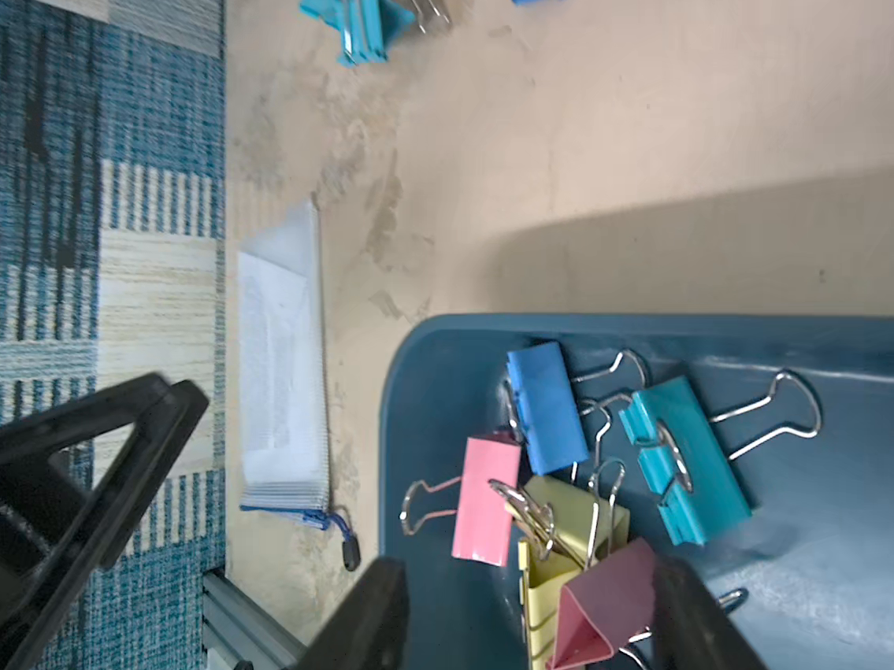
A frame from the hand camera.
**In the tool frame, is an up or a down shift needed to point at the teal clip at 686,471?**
down

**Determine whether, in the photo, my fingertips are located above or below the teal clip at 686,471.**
below

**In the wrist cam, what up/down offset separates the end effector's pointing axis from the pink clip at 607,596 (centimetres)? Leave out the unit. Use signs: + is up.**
-8.5

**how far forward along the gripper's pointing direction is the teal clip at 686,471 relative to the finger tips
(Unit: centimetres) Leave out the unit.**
7.6

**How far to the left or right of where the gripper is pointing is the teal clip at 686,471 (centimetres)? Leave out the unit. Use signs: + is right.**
5.4

